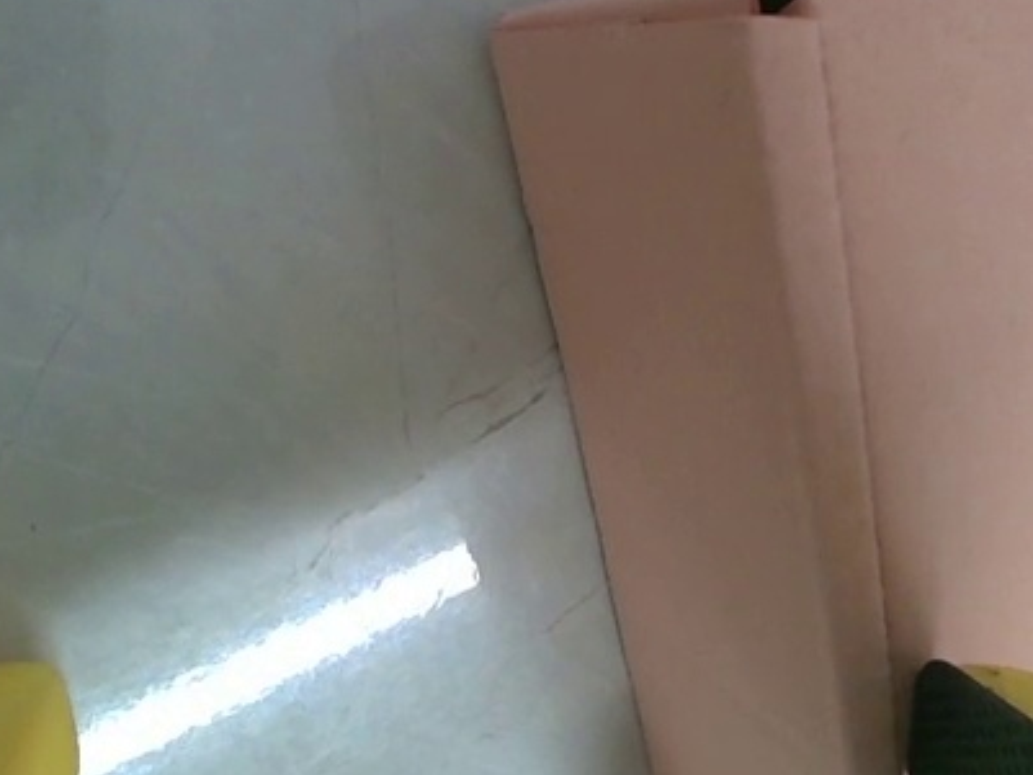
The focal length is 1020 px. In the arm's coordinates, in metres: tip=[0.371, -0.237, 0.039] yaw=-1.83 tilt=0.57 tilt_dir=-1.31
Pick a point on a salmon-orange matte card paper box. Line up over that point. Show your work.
Salmon-orange matte card paper box: at (928, 202)
Spot straight below the gripper: (400, 623)
Offset right in the image ~ 0.027 m
Offset up in the image ~ 0.047 m
Image right, in the arm's axes = (cos(yaw), sin(yaw)) = (cos(-1.83), sin(-1.83)) = (-0.256, -0.967)
Image up, in the arm's axes = (-sin(yaw), cos(yaw)) = (0.967, -0.256)
Move = offset right * image right + offset up * image up = 0.027 * (-0.256, -0.967) + 0.047 * (0.967, -0.256) = (0.039, -0.038) m
Target = tip + move = (0.371, -0.237) + (0.039, -0.038) = (0.410, -0.275) m
Distance to move = sqrt(0.039**2 + (-0.038)**2) = 0.054 m
Lined up to begin with (within 0.02 m)? 0.054 >= 0.02, so no
